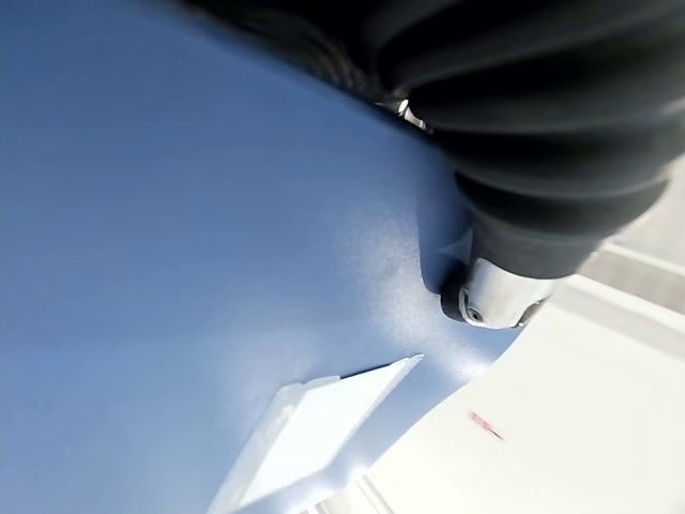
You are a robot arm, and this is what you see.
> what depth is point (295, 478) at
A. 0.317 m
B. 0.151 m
B
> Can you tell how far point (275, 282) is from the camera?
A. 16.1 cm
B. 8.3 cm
B
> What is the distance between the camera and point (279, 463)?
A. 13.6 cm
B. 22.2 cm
A
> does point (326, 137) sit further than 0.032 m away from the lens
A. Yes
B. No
A
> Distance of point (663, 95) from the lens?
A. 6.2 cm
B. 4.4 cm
B
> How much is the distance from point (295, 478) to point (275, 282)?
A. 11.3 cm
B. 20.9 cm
A
